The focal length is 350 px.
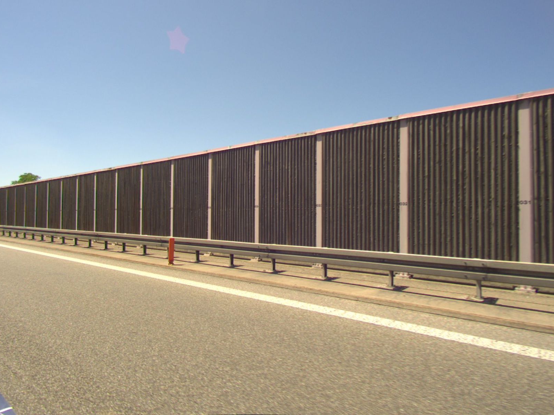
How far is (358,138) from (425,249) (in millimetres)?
2714

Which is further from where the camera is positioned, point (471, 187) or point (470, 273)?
point (471, 187)

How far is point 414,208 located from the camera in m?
7.26

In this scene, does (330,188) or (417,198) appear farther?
(330,188)

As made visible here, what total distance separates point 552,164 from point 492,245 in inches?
62.1

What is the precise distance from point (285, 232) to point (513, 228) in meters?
4.83

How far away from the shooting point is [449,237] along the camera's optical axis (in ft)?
22.7

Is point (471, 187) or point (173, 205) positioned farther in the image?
point (173, 205)

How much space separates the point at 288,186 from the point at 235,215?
6.73 feet

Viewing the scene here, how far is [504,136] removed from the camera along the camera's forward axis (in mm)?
6403

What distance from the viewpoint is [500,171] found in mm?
6421

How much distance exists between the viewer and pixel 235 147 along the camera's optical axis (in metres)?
10.3

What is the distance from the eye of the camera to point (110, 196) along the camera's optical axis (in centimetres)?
1468

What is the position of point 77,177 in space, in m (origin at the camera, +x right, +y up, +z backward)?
(-10.13, 1.46, -16.83)

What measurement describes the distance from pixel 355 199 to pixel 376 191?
53 centimetres

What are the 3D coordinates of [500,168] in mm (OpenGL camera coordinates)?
(3936, 671, -6415)

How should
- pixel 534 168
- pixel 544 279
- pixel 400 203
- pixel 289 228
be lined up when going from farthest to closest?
pixel 289 228
pixel 400 203
pixel 534 168
pixel 544 279

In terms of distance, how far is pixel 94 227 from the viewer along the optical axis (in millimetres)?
15600

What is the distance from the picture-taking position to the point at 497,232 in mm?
6431

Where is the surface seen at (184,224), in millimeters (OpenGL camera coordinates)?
(-3200, -572, -11690)

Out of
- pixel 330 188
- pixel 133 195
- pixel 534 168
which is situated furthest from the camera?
pixel 133 195

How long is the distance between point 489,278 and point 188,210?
29.0 feet

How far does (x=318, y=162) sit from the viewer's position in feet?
28.2
